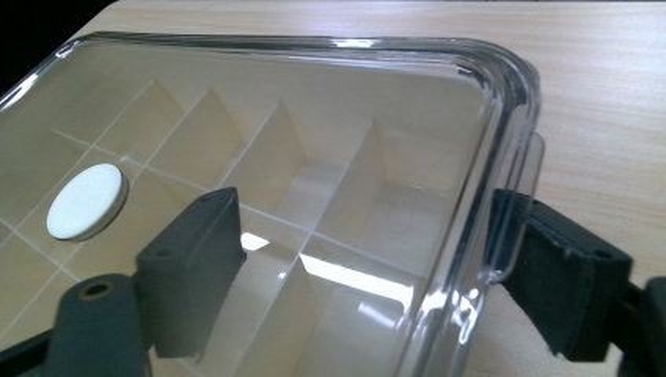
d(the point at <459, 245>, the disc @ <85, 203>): 13.9 cm
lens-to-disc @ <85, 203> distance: 13.4 cm
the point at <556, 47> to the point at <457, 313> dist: 22.0 cm
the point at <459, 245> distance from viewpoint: 8.6 cm
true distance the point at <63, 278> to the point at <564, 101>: 28.4 cm
